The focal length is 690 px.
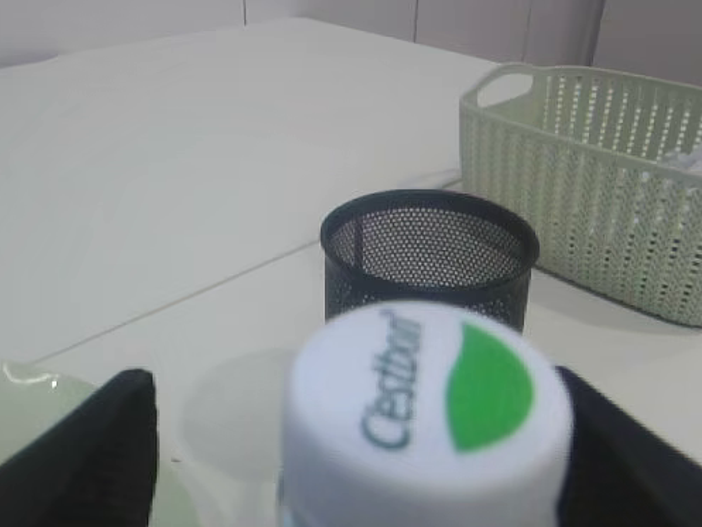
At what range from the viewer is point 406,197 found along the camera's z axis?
1.009 ft

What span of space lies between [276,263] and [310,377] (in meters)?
0.369

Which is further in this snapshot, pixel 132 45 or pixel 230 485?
pixel 132 45

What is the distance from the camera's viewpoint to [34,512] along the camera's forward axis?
0.247 ft

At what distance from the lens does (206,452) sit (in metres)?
0.308

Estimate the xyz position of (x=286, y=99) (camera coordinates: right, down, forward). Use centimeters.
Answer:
(-7.1, -17.9, 74.9)

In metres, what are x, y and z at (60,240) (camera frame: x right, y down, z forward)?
(-0.198, -0.015, 0.468)

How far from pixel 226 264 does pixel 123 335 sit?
0.294ft

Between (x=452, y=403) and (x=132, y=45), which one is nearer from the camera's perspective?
(x=452, y=403)

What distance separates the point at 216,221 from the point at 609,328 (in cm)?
27.1

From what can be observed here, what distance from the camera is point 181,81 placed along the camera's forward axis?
797 mm

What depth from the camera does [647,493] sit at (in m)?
0.083

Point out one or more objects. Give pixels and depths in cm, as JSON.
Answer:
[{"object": "white cap", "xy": [425, 424], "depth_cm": 7.9}]

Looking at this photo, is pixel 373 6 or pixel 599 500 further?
pixel 373 6

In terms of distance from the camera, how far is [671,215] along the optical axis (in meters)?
0.371

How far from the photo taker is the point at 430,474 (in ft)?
0.253

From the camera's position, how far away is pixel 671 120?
0.500 meters

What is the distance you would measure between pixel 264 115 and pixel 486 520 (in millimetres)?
655
